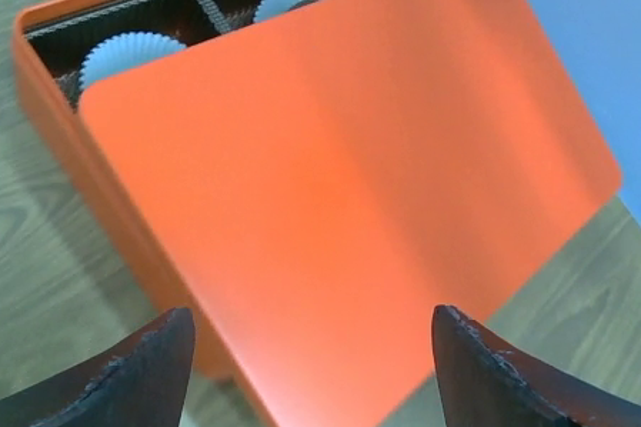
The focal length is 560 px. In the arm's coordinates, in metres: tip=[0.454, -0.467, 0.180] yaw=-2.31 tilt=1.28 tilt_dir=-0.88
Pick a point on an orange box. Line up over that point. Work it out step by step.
Orange box: pixel (367, 157)
Spot straight below the gripper: (185, 396)
Gap right in the image ≈ 0.073 m
Gap up in the image ≈ 0.119 m
Image right, in the arm's axes = (cos(yaw), sin(yaw)) = (cos(-2.31), sin(-2.31)) = (-0.674, -0.739)
Image up, in the arm's axes = (-sin(yaw), cos(yaw)) = (0.739, -0.674)
Move = gap right * image right + gap up * image up = 0.073 * (-0.674, -0.739) + 0.119 * (0.739, -0.674) = (0.039, -0.134) m
New position = tip + move = (0.454, -0.467) + (0.039, -0.134) = (0.493, -0.601) m
Distance to move = sqrt(0.039^2 + (-0.134)^2) = 0.140 m
Lined up to begin with (within 0.02 m)? 0.140 >= 0.02, so no
